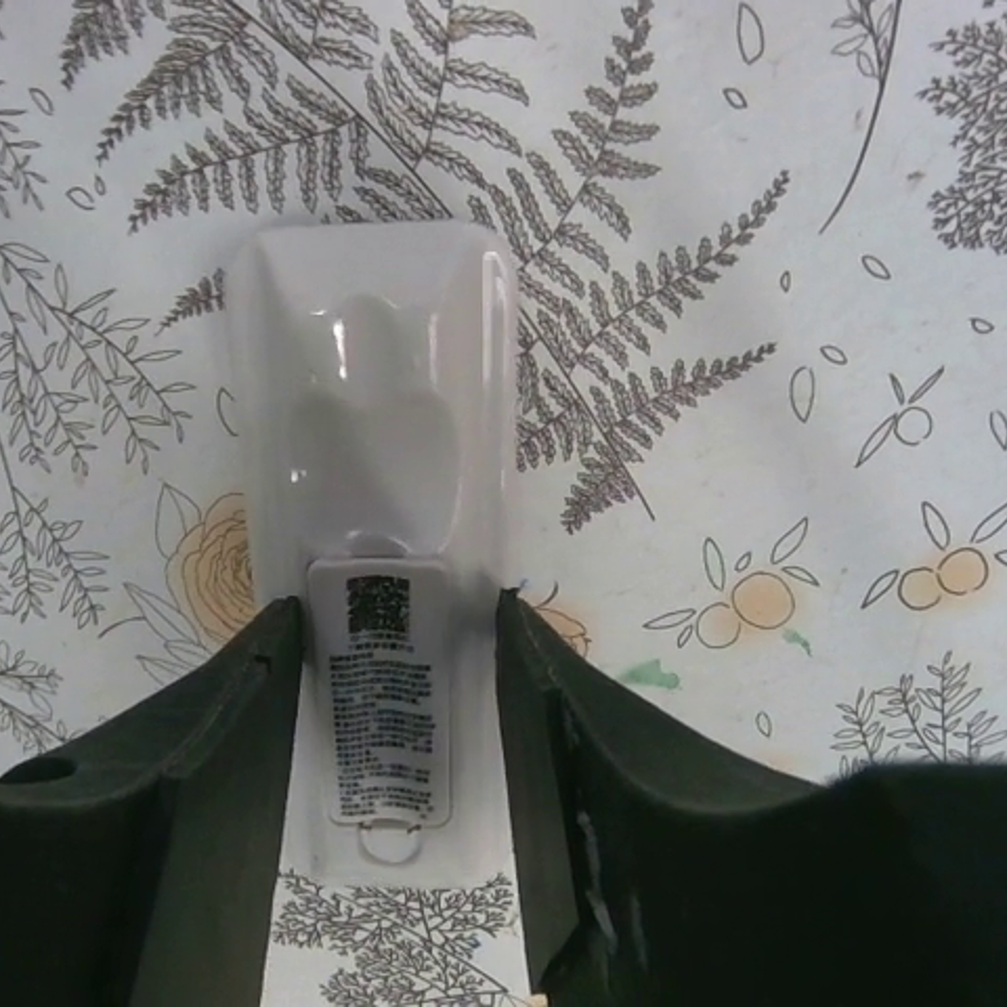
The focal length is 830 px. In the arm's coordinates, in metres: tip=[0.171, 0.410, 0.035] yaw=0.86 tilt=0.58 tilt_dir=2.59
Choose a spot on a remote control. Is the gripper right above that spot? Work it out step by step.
Remote control: pixel (372, 483)
Spot straight below the gripper: (400, 618)
Error right in the picture ≈ -0.004 m
Error up in the picture ≈ 0.027 m
Picture right, in the arm's axes = (cos(yaw), sin(yaw)) = (cos(0.86), sin(0.86)) = (0.652, 0.758)
Picture up, in the arm's axes = (-sin(yaw), cos(yaw)) = (-0.758, 0.652)
Move = error right × picture right + error up × picture up = -0.004 × (0.652, 0.758) + 0.027 × (-0.758, 0.652) = (-0.023, 0.015) m
Goal = tip + move = (0.171, 0.410) + (-0.023, 0.015) = (0.148, 0.425) m
Length of the move = √((-0.023)² + 0.015²) = 0.027 m
Lined up (within 0.02 m)? 0.027 ≥ 0.02, so no
